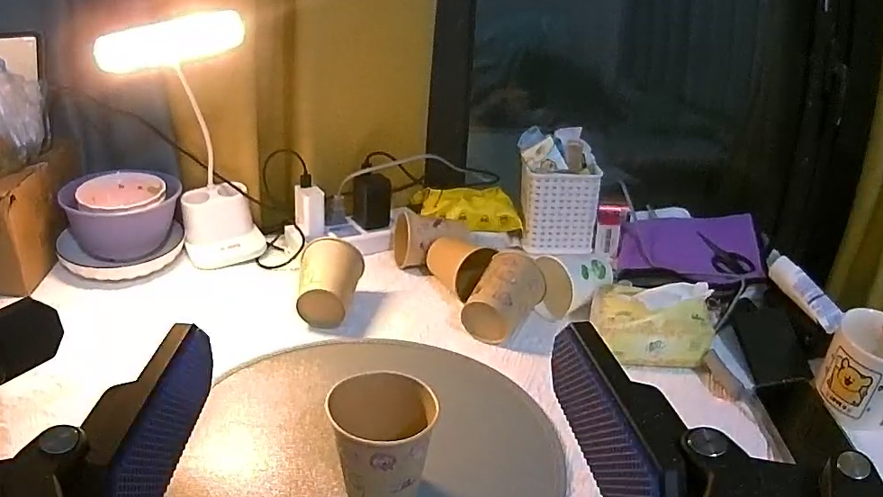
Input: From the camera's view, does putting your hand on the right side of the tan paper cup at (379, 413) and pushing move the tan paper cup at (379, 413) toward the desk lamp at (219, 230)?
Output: yes
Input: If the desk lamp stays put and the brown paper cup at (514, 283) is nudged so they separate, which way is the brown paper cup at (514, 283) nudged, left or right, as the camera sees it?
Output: right
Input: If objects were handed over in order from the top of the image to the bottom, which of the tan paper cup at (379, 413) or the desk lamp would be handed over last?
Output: the tan paper cup
